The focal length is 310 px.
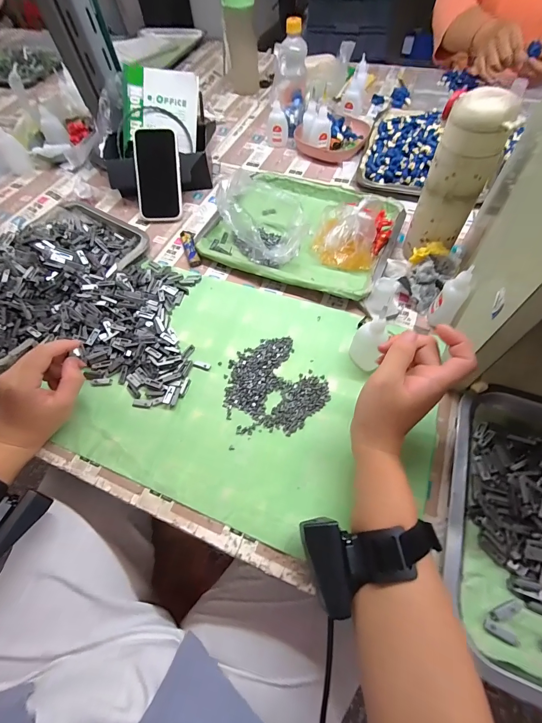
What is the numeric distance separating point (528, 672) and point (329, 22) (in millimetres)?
2507

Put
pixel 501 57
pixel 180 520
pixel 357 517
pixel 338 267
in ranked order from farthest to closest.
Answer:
pixel 501 57 > pixel 338 267 > pixel 180 520 > pixel 357 517

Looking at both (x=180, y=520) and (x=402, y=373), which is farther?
(x=180, y=520)

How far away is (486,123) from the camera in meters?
0.33

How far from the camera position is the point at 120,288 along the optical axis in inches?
18.15

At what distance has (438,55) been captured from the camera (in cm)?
87.3

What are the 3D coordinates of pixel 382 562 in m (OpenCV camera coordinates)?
(0.086, 0.156, 0.243)

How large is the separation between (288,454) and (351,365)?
0.14 metres

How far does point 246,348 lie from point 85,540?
309 mm

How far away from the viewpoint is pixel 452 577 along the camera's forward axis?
0.888ft

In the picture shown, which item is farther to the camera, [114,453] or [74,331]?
[74,331]

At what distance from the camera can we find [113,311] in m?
0.45

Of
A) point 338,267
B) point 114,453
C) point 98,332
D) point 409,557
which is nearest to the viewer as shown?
point 409,557

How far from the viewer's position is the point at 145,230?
58.9 cm

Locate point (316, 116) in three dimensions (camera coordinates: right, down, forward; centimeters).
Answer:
(9.3, -49.8, 63.6)

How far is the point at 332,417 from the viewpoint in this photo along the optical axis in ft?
1.21

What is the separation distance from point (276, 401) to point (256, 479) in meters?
0.09

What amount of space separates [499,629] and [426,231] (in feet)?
1.48

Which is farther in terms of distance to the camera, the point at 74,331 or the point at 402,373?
the point at 74,331

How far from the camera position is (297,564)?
29.7 centimetres

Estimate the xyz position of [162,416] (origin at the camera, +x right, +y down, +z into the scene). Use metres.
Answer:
(-0.132, 0.067, 0.383)

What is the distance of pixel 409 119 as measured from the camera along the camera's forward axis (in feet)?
2.22

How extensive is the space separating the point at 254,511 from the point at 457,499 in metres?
0.20
